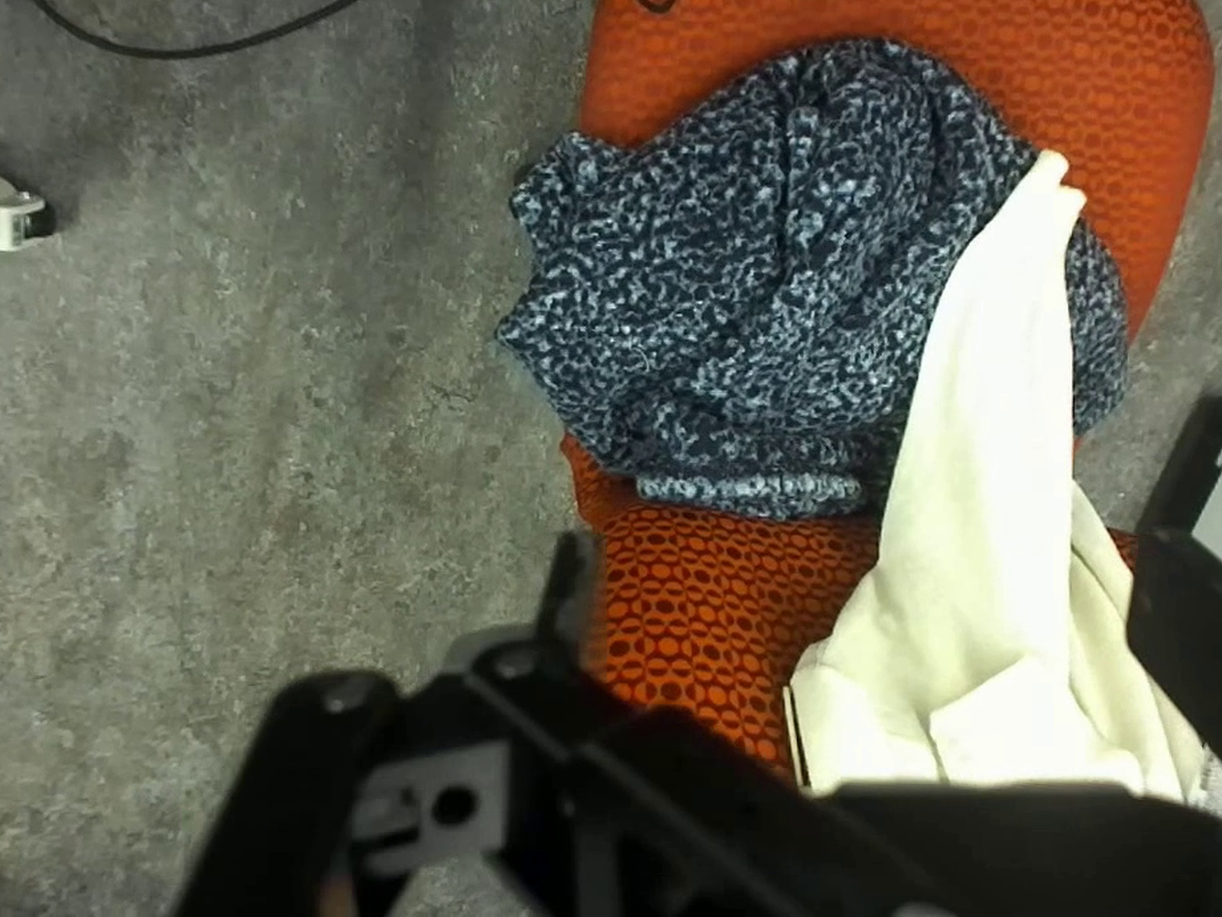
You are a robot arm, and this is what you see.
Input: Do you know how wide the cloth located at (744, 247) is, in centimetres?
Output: 31.0 cm
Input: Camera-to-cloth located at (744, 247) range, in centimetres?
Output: 65.2 cm
